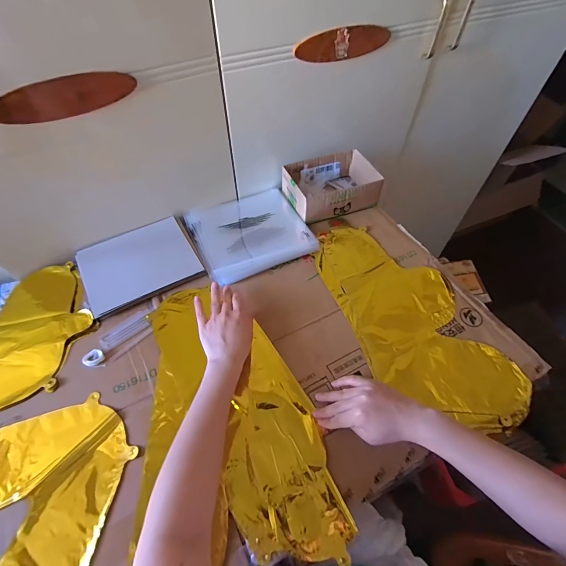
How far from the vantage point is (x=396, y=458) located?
17.45 inches

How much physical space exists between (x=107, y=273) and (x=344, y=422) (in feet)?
1.60

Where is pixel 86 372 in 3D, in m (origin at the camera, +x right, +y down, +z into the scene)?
(-0.303, 0.138, 0.499)

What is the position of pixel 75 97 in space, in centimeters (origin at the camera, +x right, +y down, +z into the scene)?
(-29.2, -26.0, 45.5)

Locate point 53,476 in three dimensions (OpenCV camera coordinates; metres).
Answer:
(-0.298, 0.252, 0.420)

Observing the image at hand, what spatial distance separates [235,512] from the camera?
405 millimetres

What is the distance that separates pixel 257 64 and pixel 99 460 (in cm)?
72.7

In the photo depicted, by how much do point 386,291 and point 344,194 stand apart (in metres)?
0.22

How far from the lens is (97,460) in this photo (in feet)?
1.41

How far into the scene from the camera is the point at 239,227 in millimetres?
682

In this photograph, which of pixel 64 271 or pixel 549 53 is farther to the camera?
pixel 549 53

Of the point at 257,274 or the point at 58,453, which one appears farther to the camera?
the point at 257,274

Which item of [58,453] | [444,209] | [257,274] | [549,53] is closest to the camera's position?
[58,453]

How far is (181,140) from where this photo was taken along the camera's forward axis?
2.127ft

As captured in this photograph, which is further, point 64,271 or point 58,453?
point 64,271

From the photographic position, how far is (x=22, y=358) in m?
0.51

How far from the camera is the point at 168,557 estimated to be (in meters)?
0.28

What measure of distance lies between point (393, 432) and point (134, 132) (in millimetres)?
661

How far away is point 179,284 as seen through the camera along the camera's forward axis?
23.50 inches

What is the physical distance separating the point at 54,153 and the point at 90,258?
18.7 cm

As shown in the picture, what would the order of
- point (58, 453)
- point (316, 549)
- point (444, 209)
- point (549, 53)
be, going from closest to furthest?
point (316, 549), point (58, 453), point (549, 53), point (444, 209)

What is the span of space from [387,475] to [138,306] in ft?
1.55

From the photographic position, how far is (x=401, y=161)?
130.5cm
